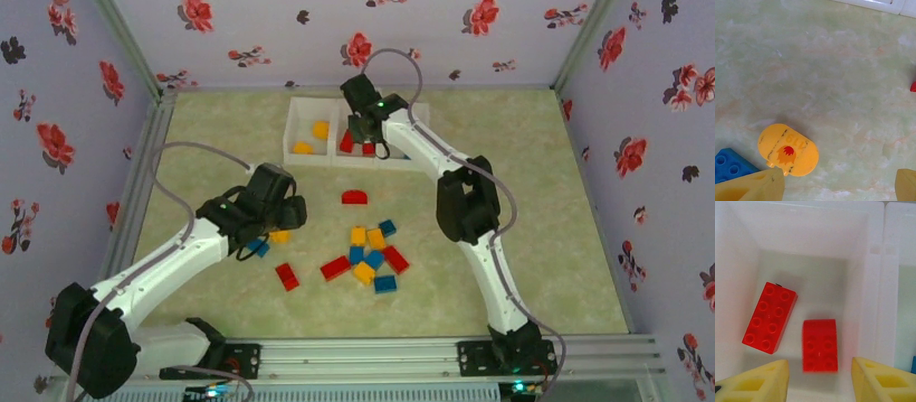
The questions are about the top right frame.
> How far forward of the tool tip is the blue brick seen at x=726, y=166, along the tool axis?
About 0.060 metres.
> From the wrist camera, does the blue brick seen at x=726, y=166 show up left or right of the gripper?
Left for the blue brick seen at x=726, y=166.
